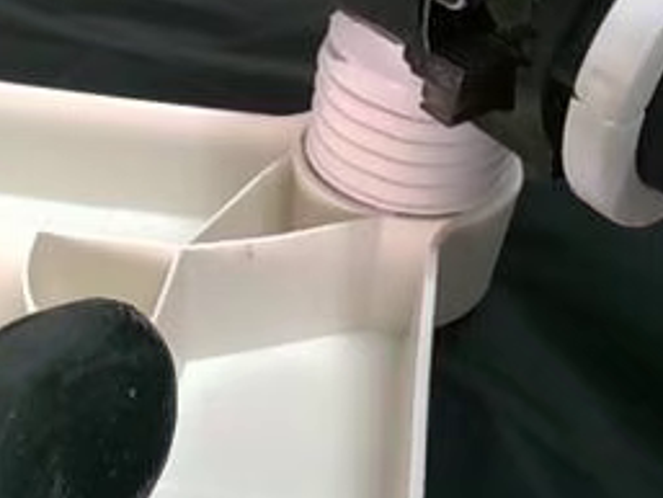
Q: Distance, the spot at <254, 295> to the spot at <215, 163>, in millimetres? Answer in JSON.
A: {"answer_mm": 46}
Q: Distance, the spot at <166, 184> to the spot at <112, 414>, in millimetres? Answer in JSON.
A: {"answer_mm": 200}
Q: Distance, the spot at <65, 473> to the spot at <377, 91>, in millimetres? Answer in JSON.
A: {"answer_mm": 174}
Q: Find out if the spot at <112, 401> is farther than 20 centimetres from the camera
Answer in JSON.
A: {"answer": false}
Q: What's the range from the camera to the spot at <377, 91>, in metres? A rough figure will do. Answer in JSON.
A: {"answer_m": 0.24}
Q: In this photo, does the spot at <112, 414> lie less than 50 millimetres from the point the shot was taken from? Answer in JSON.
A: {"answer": false}
